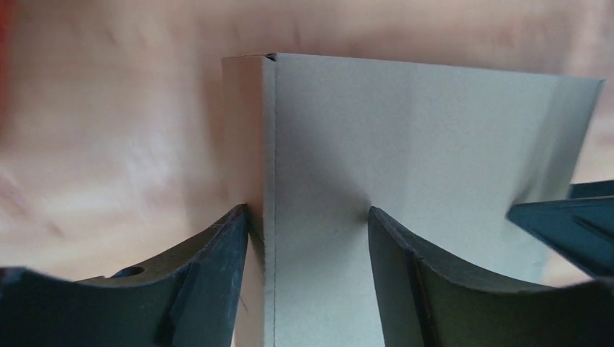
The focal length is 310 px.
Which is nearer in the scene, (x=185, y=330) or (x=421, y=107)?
(x=185, y=330)

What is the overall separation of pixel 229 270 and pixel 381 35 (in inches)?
7.63

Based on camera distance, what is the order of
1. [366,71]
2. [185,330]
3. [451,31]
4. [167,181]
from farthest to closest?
[451,31] > [167,181] > [366,71] > [185,330]

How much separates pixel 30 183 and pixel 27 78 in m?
0.063

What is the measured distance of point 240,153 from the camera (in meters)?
0.144

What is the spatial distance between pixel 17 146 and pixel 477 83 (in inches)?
10.29

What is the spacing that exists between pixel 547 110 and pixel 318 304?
19.0 centimetres

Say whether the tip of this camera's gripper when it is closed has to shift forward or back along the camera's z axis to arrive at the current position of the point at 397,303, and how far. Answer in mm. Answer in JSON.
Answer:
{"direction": "back", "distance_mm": 49}

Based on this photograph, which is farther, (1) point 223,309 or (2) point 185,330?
(1) point 223,309

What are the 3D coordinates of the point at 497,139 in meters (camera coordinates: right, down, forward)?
(0.110, -0.022, 0.185)

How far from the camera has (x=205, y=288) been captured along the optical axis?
84mm

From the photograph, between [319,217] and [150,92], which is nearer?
[319,217]

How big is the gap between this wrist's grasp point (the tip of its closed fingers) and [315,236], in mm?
13

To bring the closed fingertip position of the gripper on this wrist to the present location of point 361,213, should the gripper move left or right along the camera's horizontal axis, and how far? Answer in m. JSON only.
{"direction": "right", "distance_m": 0.025}

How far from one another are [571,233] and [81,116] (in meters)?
0.305

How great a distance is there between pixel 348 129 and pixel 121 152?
0.151 m

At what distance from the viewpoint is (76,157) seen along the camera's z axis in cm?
19.1

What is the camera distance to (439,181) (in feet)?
0.560

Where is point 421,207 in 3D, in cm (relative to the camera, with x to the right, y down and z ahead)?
(5.9, 1.7, 17.0)

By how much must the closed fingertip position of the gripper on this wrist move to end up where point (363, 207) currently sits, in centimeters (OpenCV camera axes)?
(2.5, -0.3, 0.0)

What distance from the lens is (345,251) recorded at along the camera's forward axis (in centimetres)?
15.2

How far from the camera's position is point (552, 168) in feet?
0.744

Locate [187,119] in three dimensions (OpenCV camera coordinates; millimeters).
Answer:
(-82, -37, 203)

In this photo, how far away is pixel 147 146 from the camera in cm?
20.1

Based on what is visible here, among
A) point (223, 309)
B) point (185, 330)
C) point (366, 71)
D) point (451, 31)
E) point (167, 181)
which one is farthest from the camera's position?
point (451, 31)

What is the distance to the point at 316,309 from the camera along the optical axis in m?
0.153

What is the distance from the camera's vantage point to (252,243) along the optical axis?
144 mm
